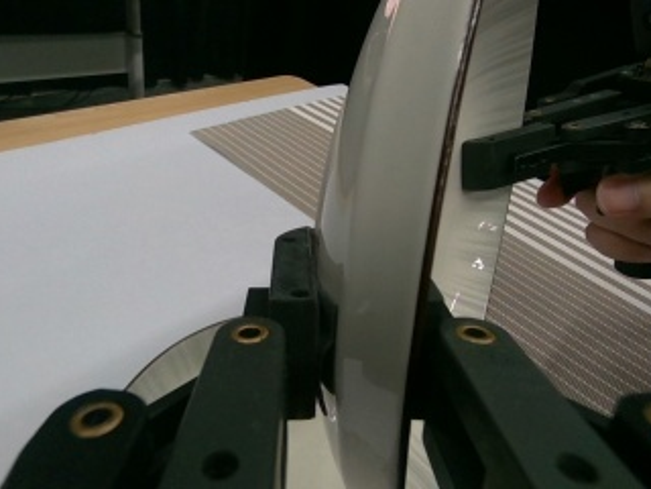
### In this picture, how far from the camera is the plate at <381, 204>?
6.7 centimeters.

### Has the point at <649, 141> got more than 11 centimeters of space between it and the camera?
Yep.

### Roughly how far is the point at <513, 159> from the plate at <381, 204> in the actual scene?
15.5 centimeters.

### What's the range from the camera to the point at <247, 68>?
156.6 centimeters.

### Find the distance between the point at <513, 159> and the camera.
20.0 centimeters.

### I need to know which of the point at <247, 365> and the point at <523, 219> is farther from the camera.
The point at <523, 219>.

